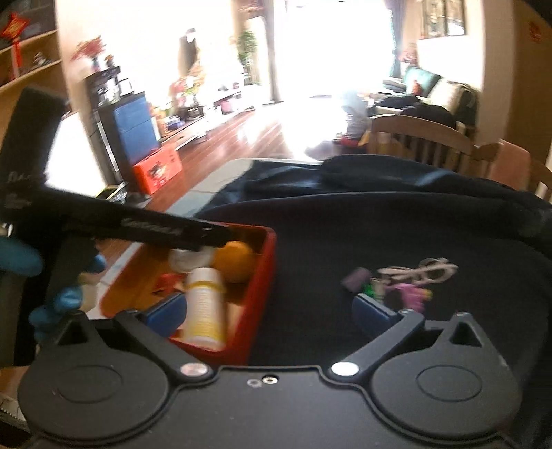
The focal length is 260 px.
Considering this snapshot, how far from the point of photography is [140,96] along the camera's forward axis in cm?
180.3

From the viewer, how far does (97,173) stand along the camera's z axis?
1659 millimetres

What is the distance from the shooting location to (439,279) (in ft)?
1.001

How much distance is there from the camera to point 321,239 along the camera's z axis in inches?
15.63

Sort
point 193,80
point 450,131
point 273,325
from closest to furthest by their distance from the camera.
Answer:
1. point 273,325
2. point 450,131
3. point 193,80

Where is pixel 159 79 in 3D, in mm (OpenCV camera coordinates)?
(-1249, -1752, 2282)

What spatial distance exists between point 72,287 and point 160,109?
8.893 ft

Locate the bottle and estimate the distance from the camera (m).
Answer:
(203, 307), 0.262 m

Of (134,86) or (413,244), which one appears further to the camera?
(134,86)

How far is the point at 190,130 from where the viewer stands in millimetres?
2615

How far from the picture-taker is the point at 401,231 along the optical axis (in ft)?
1.240

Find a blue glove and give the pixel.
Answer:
(51, 304)

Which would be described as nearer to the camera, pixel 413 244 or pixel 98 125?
pixel 413 244

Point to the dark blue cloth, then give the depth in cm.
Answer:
(344,241), 38.8 cm

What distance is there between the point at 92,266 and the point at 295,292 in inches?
9.59

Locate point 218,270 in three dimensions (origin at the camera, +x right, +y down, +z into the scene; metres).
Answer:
(-0.067, 0.042, 0.319)

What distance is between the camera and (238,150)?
2.751 metres

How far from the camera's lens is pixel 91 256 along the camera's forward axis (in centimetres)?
15.9

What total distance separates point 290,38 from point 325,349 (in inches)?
188.46

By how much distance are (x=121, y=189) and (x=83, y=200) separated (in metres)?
1.981
